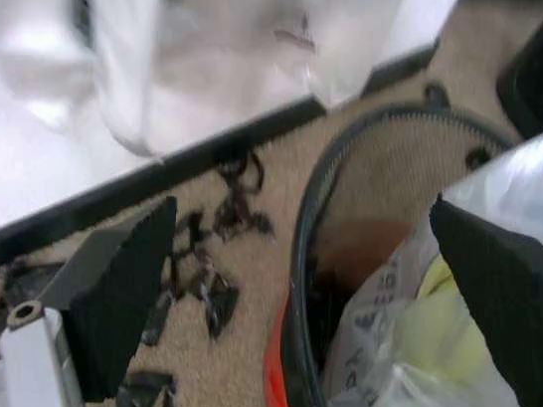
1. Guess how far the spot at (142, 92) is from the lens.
~20.5 centimetres.
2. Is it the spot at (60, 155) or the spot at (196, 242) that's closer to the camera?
The spot at (60, 155).
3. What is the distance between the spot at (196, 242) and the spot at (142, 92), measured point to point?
~25.8 centimetres.
